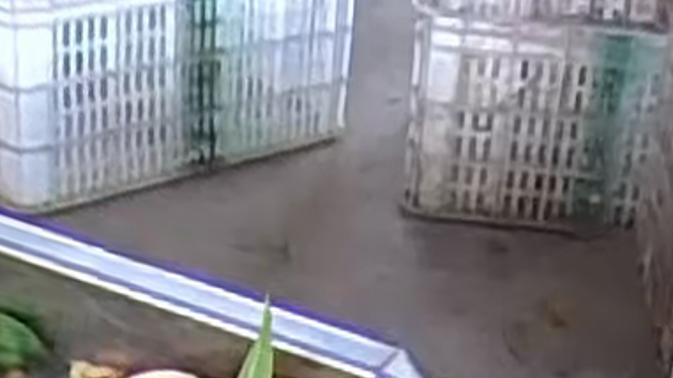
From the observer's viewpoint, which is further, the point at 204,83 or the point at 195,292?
the point at 204,83

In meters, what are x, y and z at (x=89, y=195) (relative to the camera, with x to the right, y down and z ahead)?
(-0.298, 0.007, 1.633)

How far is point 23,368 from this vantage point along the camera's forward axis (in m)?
0.616

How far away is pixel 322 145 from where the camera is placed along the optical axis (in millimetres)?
1777

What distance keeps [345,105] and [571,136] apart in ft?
1.101

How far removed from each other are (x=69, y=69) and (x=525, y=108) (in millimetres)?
526

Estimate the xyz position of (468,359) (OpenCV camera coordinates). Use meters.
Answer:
(0.133, 0.172, 1.330)

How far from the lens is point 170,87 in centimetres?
161.1

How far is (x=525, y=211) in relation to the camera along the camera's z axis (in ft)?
5.375

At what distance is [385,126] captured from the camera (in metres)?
1.850

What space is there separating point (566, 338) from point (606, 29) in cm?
40.2

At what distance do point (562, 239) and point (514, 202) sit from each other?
0.074 meters

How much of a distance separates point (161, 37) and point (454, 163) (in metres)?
0.382

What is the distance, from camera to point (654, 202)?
1472 millimetres

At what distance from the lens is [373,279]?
147.8cm

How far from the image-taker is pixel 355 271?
147.1cm

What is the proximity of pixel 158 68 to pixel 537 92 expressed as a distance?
0.450 metres

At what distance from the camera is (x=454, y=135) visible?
1.597 m

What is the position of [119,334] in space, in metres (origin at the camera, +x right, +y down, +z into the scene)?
(-0.098, 0.066, 0.610)
